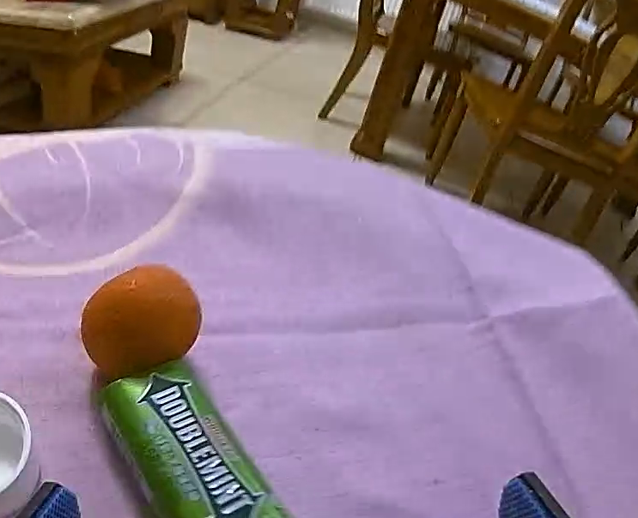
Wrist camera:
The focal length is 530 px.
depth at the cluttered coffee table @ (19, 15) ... 1.239 metres
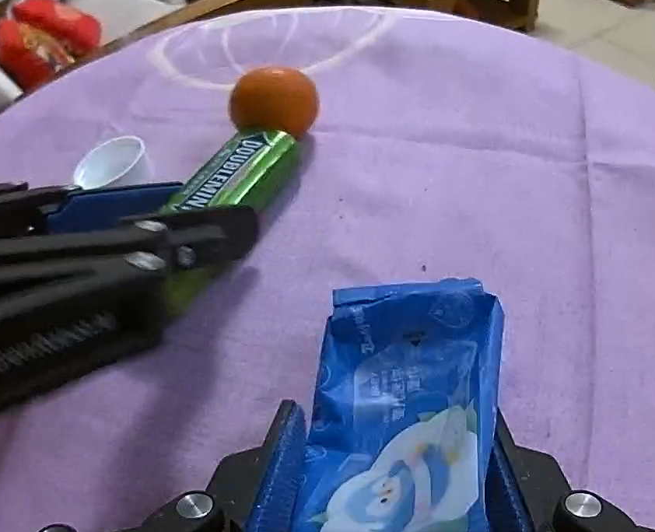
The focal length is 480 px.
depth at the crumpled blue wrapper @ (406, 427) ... 0.098 metres
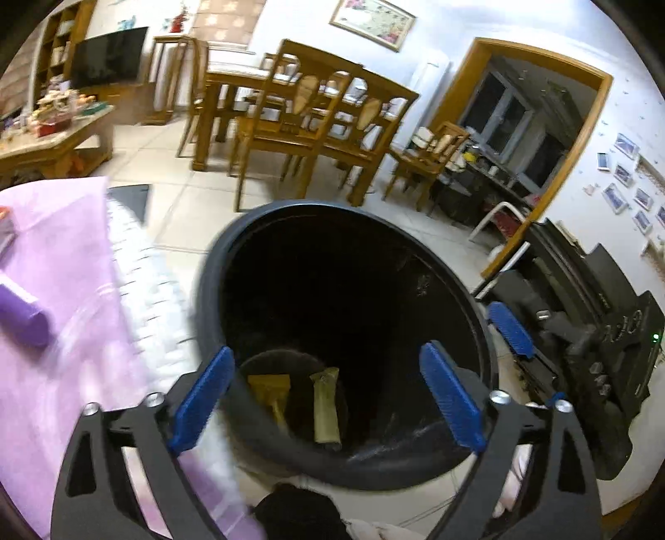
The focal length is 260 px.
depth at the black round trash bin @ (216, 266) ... 0.166 metres
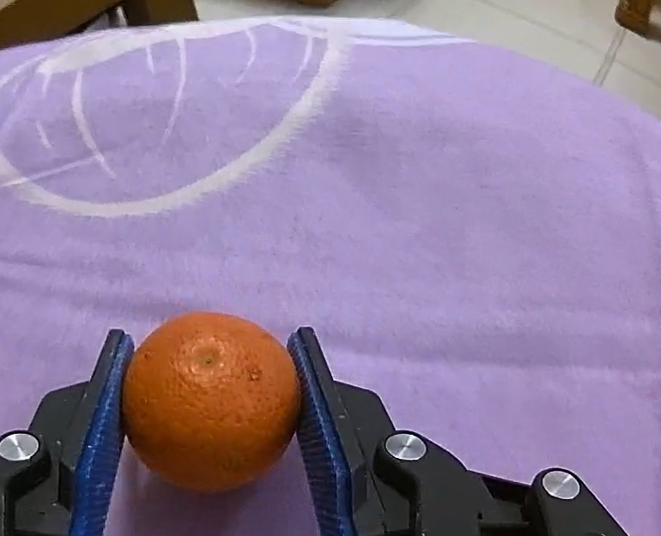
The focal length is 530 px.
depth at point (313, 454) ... 0.094 metres
